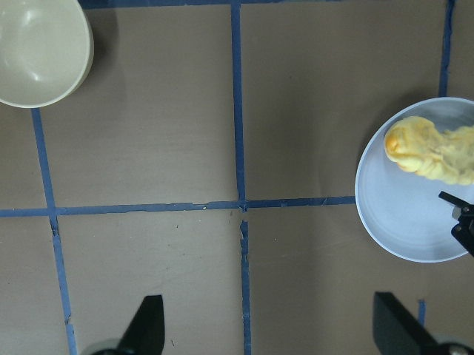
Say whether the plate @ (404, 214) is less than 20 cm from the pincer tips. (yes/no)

no

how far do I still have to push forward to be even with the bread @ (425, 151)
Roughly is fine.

23 cm

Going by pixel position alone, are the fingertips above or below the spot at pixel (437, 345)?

above

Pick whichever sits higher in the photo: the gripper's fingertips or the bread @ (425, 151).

the bread @ (425, 151)

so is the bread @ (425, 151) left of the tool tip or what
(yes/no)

no

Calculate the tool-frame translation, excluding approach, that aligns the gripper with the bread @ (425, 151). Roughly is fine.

19 cm right, 6 cm up

